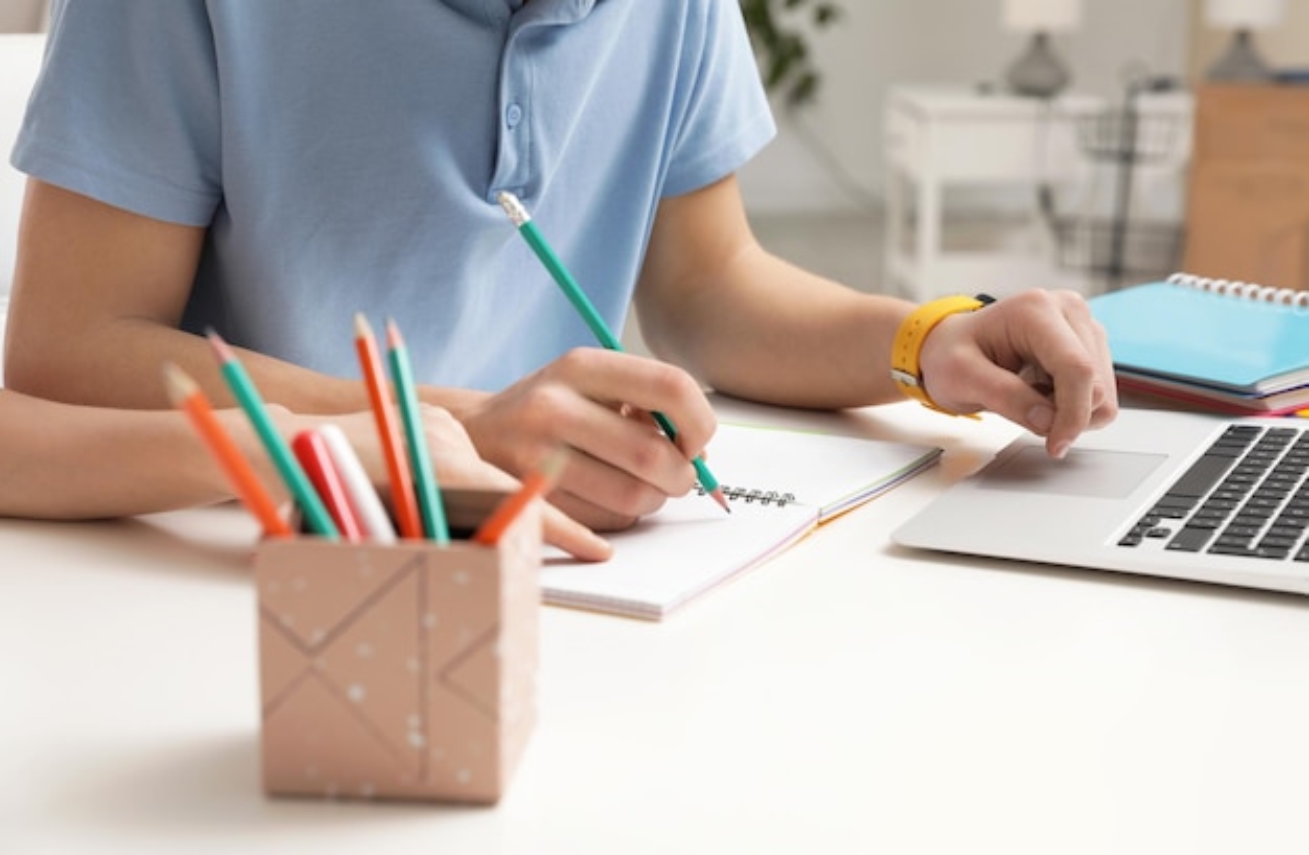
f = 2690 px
What distance separates the red pencil at [387, 433] from the yellow wristwatch at [919, 335]?
Answer: 549 millimeters
How wide should I open the fingers to get around the colored pencil at [594, 325]?
Answer: 7 millimeters
What length does the spiral notebook at [739, 538] have?
Answer: 190 millimeters
need width of the red pencil at [387, 433]
Answer: 7 millimeters
Looking at this picture, how long is the colored pencil at [594, 325]?
Answer: 173 millimeters
